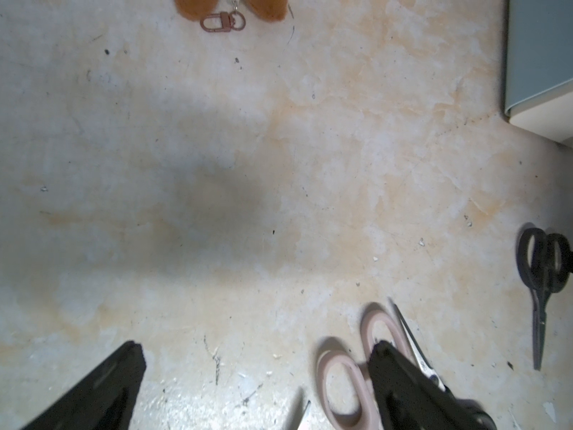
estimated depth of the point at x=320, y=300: 17 cm
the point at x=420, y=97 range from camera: 22 cm
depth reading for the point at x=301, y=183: 18 cm
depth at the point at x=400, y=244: 20 cm
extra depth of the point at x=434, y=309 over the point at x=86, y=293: 8 cm
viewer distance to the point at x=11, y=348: 11 cm
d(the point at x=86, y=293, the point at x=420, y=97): 28 cm
